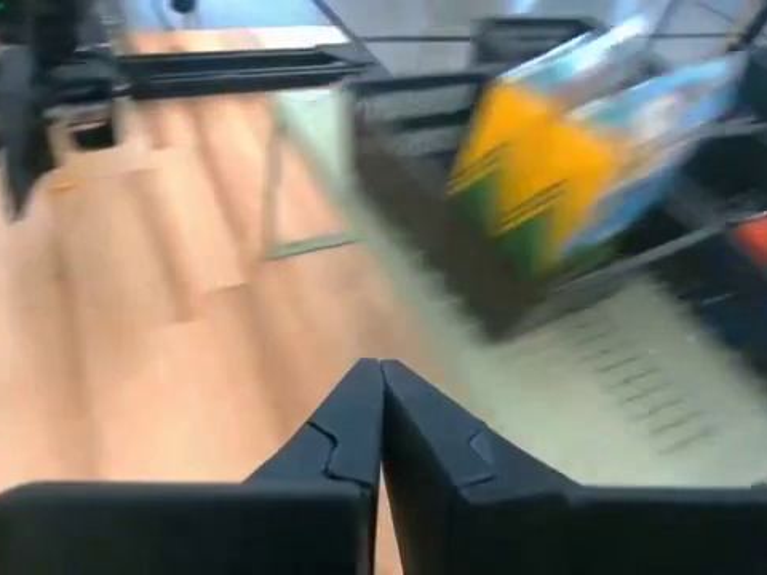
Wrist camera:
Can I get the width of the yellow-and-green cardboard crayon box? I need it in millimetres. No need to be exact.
57
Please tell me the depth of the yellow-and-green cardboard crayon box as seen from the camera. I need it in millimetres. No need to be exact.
185
